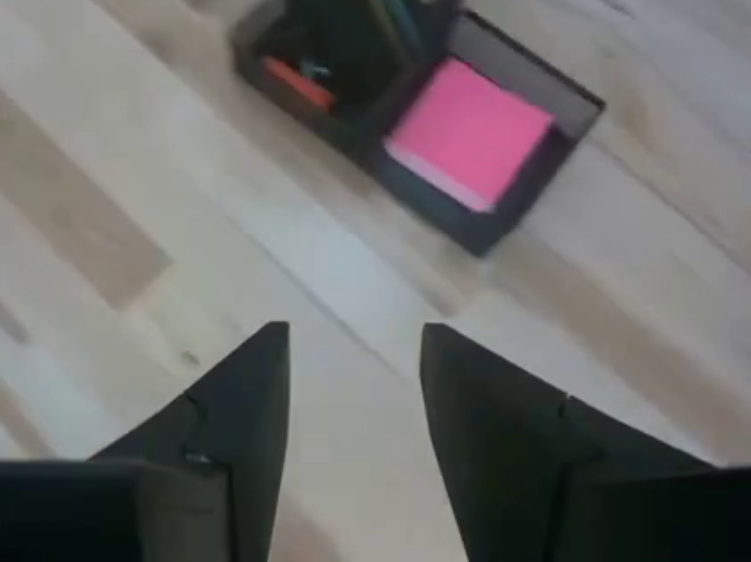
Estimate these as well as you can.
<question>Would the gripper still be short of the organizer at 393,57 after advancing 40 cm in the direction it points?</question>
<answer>Nope</answer>
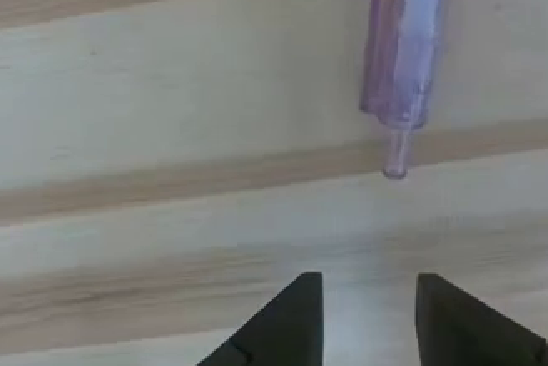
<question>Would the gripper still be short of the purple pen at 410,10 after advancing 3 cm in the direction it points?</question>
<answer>Nope</answer>
